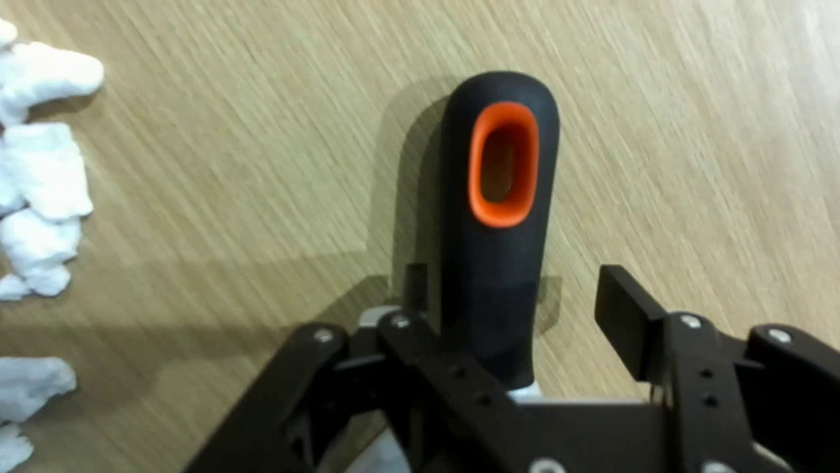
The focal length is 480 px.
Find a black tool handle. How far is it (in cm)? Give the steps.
Position in the image: (498, 269)
Edges: (440, 223), (546, 234)
Span in the image = √((546 − 440)² + (234 − 223)²) = 107 px
Physical span ≈ 3.6 cm
Depth = focal length × physical span / span in the image = 480 × 3.6 / 107 = 16.1 cm
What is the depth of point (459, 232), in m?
0.160
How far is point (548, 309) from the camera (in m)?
0.197
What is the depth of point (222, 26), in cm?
15.9
